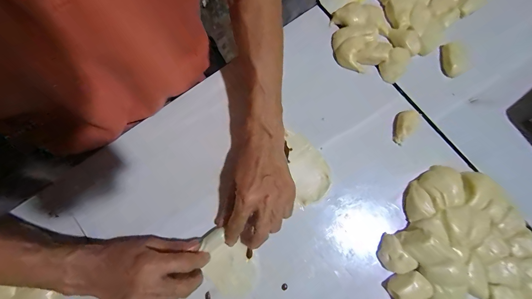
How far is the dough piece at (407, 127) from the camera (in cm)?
36.6
